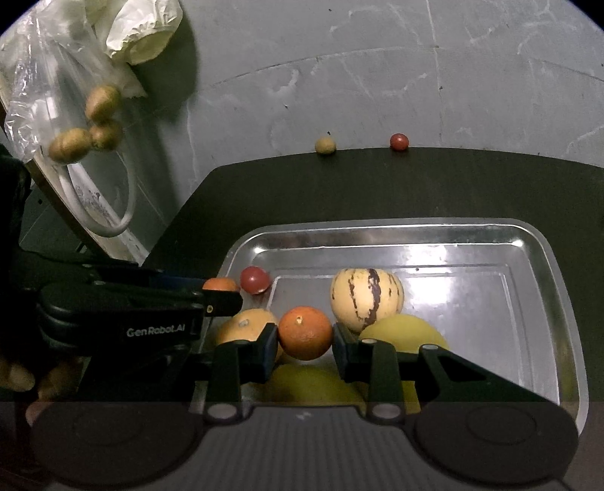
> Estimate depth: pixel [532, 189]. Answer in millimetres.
I'd say 237mm.
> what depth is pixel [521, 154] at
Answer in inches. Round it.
Roughly 11in.
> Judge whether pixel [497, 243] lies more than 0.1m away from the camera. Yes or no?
Yes.
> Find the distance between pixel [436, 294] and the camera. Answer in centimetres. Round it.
It's roughly 20cm from the lens.
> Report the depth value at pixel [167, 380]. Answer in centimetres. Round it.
About 7cm from the camera.
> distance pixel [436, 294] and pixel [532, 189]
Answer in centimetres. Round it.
Estimated: 20cm.
